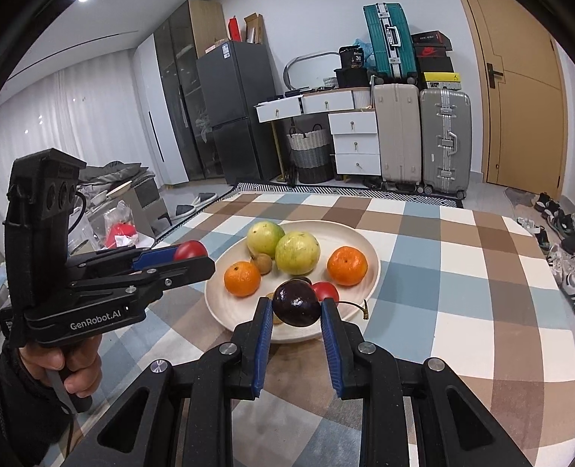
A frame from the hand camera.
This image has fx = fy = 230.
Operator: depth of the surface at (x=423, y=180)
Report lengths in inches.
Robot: 63.0 inches from the camera.
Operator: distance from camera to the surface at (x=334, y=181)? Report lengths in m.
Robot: Depth: 2.127 metres.
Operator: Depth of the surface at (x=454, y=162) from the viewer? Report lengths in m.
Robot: Depth: 1.296 metres.
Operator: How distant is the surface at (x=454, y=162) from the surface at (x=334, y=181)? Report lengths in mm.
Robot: Around 1125 millimetres, point to point.
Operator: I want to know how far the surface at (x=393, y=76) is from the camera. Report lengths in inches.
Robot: Somewhere near 50.5 inches.
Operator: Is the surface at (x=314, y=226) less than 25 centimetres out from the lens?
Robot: No
